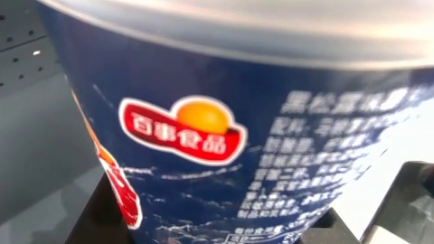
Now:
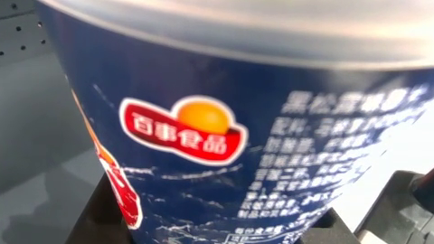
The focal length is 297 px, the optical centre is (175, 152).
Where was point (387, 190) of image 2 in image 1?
[397, 182]
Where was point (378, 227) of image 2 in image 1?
[390, 221]
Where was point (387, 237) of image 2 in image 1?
[400, 231]
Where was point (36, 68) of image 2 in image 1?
[44, 91]
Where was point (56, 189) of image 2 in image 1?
[70, 206]
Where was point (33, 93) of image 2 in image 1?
[43, 116]
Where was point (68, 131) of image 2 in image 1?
[78, 149]
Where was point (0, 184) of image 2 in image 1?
[18, 205]
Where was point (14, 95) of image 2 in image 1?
[26, 119]
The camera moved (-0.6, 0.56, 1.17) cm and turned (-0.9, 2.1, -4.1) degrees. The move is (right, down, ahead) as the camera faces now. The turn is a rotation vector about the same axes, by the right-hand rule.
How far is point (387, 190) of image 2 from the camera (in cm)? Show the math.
Same point in image 1: (397, 182)
Lens distortion: small
With the camera's turn undone = (397, 182) rotated by (0.9, -2.1, 4.1) degrees = (378, 192)
Shift in x = 378 − 387 = -9 px, too small to triangulate
Depth ≈ 45.7 cm
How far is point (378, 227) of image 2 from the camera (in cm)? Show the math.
Same point in image 1: (390, 221)
Lens distortion: small
With the camera's turn undone = (390, 221) rotated by (0.9, -2.1, 4.1) degrees = (368, 229)
Shift in x = 368 − 378 = -10 px
Pixels from centre = 368 − 175 = 193 px
Depth = (focal length × move right − pixels from centre × move ahead) ÷ shift = (297 × (-0.6) − 193 × 1.17) ÷ (-10) = (-178.2 − 225.81) ÷ (-10) = -404.01 ÷ (-10) = 40.4 cm
